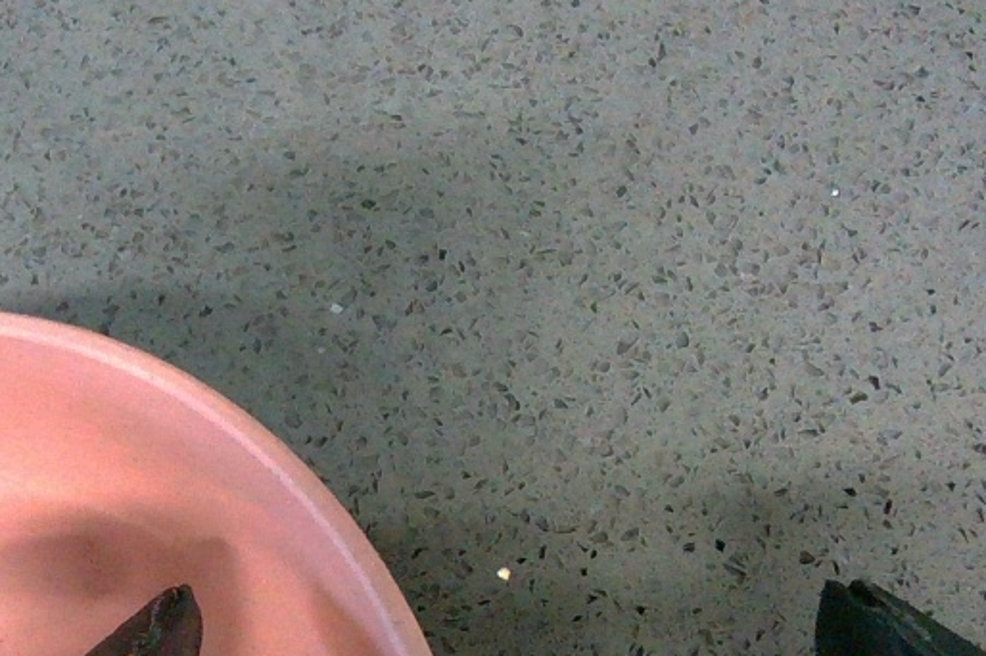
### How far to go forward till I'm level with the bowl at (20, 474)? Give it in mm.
21 mm

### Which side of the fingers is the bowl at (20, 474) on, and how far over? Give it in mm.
69 mm to the left

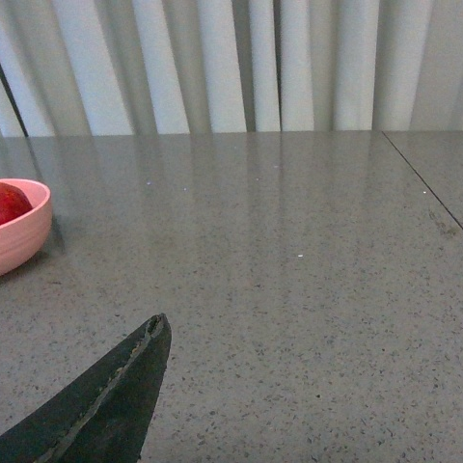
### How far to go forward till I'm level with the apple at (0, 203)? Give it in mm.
217 mm

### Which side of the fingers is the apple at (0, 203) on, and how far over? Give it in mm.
249 mm to the left

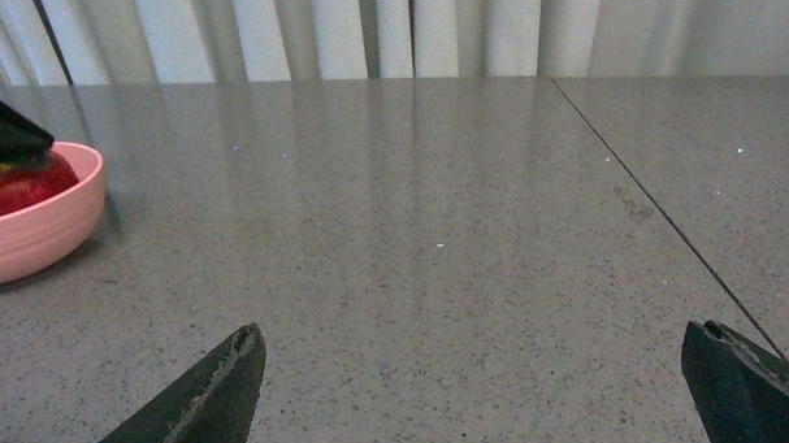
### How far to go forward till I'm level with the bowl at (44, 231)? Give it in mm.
177 mm

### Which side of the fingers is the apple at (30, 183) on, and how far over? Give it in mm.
245 mm to the left

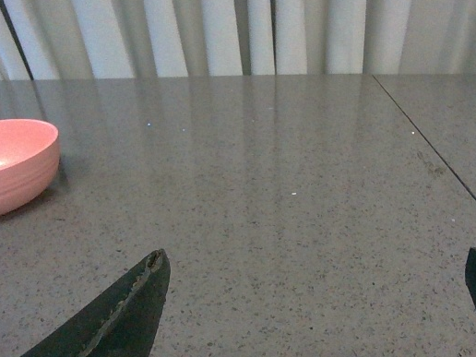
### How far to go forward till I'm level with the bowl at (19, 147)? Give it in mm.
267 mm

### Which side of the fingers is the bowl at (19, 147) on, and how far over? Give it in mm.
278 mm to the left

